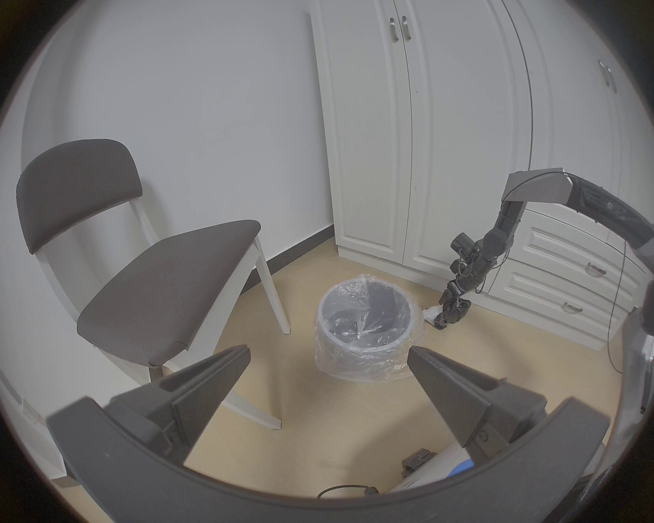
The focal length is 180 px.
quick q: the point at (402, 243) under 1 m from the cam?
Yes
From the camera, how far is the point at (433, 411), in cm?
About 34.8 cm
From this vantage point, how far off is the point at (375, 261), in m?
About 0.917 m
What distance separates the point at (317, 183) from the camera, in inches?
About 41.9 in
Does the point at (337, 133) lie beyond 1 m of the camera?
No
